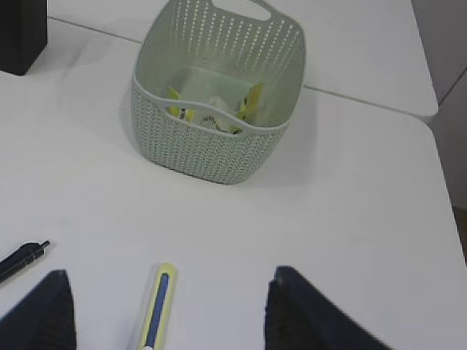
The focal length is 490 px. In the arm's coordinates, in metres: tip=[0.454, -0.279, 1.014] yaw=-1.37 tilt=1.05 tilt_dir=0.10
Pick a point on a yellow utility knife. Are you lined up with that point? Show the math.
Yellow utility knife: at (149, 349)
Where the gripper would land if it went straight down: below the image
Error right in the image: about 0.029 m
Error up in the image: about 0.054 m
Image right, in the arm's axes = (cos(yaw), sin(yaw)) = (cos(-1.37), sin(-1.37)) = (0.199, -0.980)
Image up, in the arm's axes = (-sin(yaw), cos(yaw)) = (0.980, 0.199)
Move = error right * image right + error up * image up = 0.029 * (0.199, -0.980) + 0.054 * (0.980, 0.199) = (0.059, -0.018) m
Goal = tip + move = (0.454, -0.279) + (0.059, -0.018) = (0.513, -0.297) m
Distance to move = sqrt(0.059^2 + (-0.018)^2) = 0.062 m
Lined up (within 0.02 m)? 0.062 >= 0.02, so no
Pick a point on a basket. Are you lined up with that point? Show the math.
Basket: at (201, 150)
Where the gripper would land if it went straight down: below the image
Error right in the image: about 0.074 m
Error up in the image: about 0.228 m
Image right, in the arm's axes = (cos(yaw), sin(yaw)) = (cos(-1.37), sin(-1.37)) = (0.199, -0.980)
Image up, in the arm's axes = (-sin(yaw), cos(yaw)) = (0.980, 0.199)
Move = error right * image right + error up * image up = 0.074 * (0.199, -0.980) + 0.228 * (0.980, 0.199) = (0.238, -0.027) m
Goal = tip + move = (0.454, -0.279) + (0.238, -0.027) = (0.692, -0.306) m
Distance to move = sqrt(0.238^2 + (-0.027)^2) = 0.240 m
Lined up (within 0.02 m)? 0.240 >= 0.02, so no
